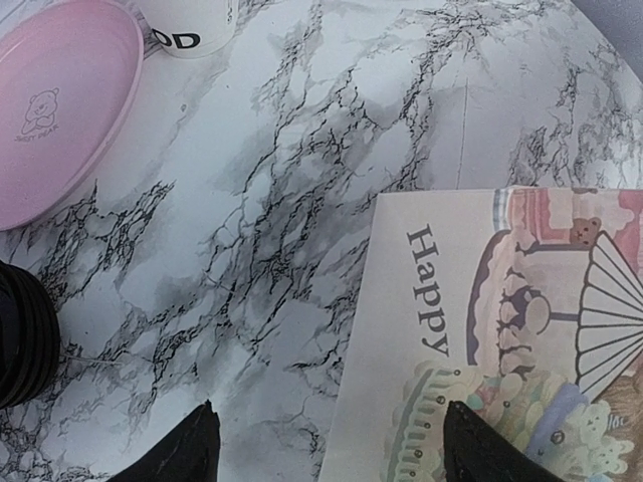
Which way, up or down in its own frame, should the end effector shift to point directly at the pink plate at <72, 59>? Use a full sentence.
For pointing at the pink plate at <72, 59>, the required vertical shift in the gripper's own frame is up.

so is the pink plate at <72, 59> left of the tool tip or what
yes

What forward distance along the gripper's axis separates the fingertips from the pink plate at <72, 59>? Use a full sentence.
The along-axis distance from the fingertips to the pink plate at <72, 59> works out to 17.0 centimetres.

